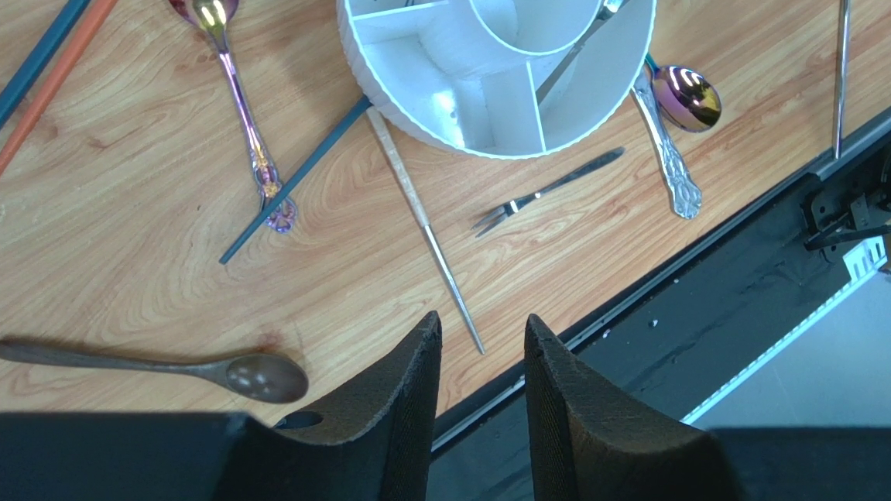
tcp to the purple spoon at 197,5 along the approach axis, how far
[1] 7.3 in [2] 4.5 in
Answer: [1]
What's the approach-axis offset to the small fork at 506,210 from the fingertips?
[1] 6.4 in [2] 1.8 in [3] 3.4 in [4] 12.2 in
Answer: [1]
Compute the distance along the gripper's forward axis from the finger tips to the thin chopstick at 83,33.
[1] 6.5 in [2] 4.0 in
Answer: [1]
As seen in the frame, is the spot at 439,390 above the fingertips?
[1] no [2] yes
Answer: [1]
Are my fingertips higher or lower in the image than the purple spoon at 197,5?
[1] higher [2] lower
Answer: [2]
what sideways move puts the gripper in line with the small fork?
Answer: 0.6 in right
